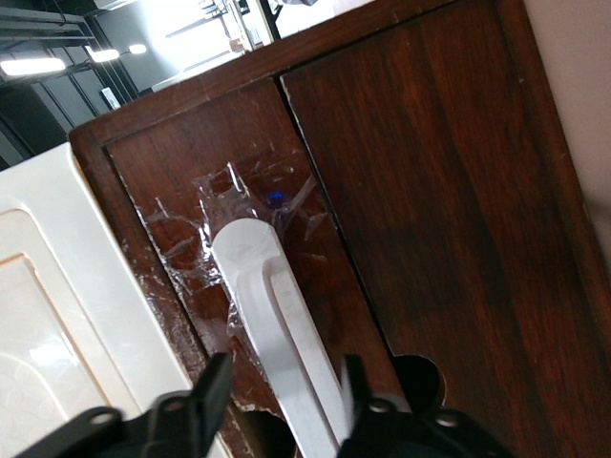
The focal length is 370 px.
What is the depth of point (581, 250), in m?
0.18
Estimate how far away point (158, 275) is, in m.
0.17
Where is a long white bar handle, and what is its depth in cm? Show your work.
Position in the image: (246, 248)
Opposite edges: (255, 351), (313, 326)
Apparent size = sqrt((313 - 255)^2 + (351 - 326)^2) = 63 px
Real size: about 2.6 cm
Distance from the camera = focal length * real size / apparent size = 370 * 2.6 / 63 = 15.3 cm
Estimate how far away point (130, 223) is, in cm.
16.6
